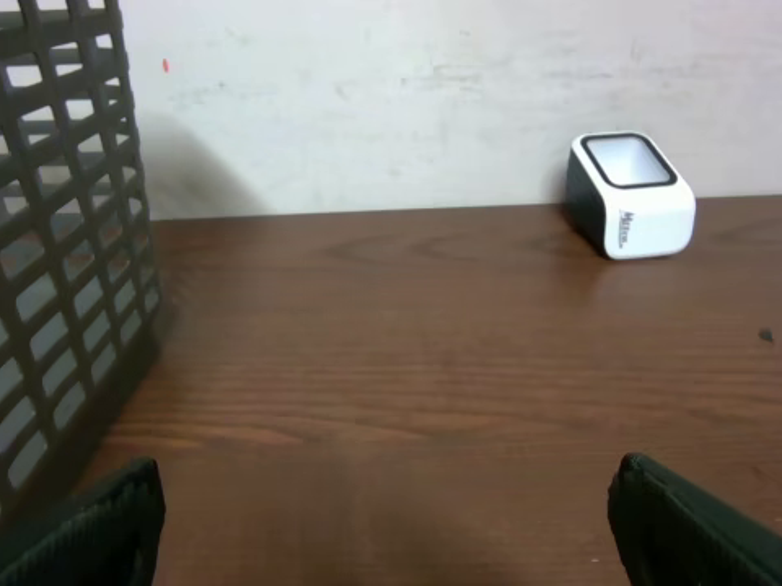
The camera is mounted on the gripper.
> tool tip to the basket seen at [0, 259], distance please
21.3 centimeters away.
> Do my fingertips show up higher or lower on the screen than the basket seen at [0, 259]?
In the frame, the fingertips appear lower than the basket seen at [0, 259].
